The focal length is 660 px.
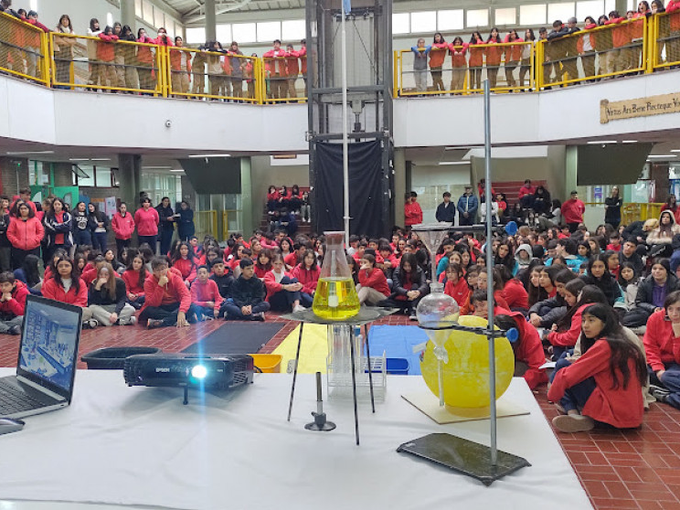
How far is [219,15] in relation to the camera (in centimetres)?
2659

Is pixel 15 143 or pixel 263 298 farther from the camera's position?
pixel 15 143

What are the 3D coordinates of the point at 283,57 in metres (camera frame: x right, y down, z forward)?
(-1.28, -4.50, 15.03)

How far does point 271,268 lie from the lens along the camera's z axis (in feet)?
31.4

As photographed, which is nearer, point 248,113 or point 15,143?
point 15,143

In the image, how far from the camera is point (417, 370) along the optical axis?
4.78m

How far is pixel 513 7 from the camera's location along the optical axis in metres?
24.9

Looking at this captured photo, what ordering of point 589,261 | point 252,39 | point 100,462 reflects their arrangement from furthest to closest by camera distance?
point 252,39 → point 589,261 → point 100,462

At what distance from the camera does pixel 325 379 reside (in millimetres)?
2521

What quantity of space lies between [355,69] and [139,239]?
588 cm

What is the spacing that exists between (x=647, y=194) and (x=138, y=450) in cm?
2545

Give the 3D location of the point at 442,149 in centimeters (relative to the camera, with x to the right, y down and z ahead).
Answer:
(258, -266, 1683)

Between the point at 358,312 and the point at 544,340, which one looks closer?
the point at 358,312

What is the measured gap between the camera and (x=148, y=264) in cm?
1080

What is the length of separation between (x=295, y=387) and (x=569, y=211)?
1371 centimetres

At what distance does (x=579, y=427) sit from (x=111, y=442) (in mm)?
3375

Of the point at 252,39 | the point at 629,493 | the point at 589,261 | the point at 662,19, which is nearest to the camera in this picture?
the point at 629,493

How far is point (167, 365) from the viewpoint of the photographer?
235cm

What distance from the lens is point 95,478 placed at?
5.83 ft

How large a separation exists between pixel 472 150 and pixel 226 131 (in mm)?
8508

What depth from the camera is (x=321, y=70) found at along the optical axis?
1233 centimetres

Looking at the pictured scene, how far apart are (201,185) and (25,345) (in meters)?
17.3

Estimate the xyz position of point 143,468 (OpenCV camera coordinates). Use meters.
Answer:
(-0.55, 0.60, 1.83)
